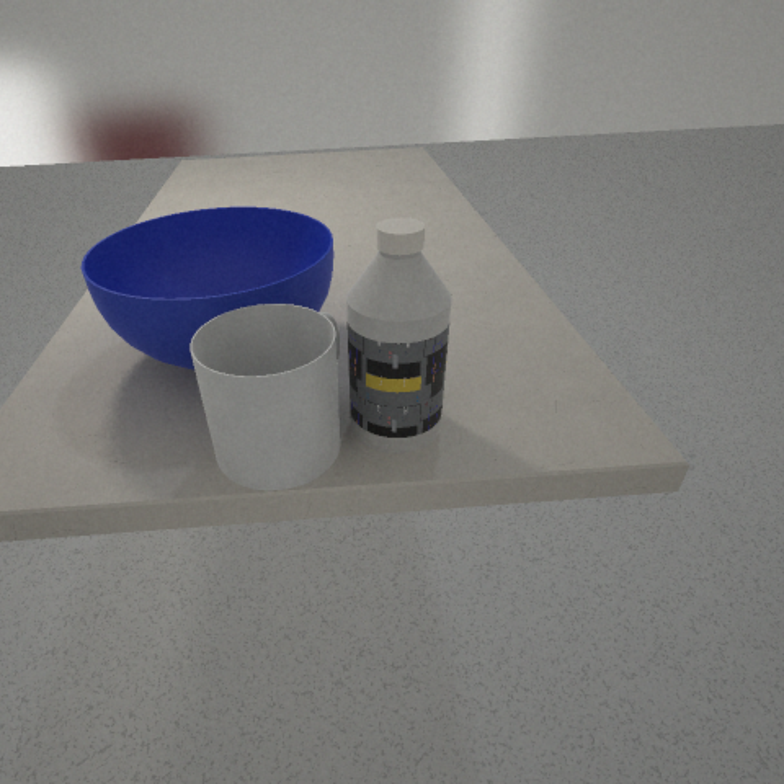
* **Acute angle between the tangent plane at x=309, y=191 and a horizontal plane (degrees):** 0
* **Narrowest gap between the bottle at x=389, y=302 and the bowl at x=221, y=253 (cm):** 5.4
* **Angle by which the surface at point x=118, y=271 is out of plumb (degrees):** 12
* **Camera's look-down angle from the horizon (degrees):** 36
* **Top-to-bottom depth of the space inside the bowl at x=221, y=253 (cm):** 9.5
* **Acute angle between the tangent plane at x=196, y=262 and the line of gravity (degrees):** 25
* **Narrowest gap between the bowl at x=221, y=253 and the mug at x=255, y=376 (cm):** 0.5
